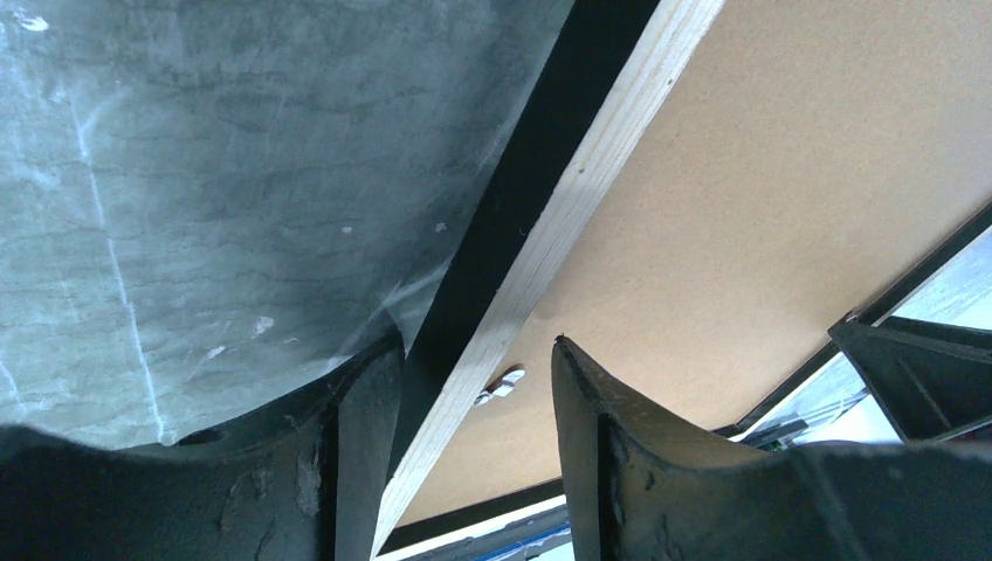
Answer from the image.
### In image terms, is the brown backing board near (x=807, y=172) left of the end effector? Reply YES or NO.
NO

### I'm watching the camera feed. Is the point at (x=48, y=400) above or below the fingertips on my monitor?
below

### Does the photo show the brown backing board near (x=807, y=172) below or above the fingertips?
above

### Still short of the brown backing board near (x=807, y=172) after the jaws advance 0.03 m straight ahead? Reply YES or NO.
YES

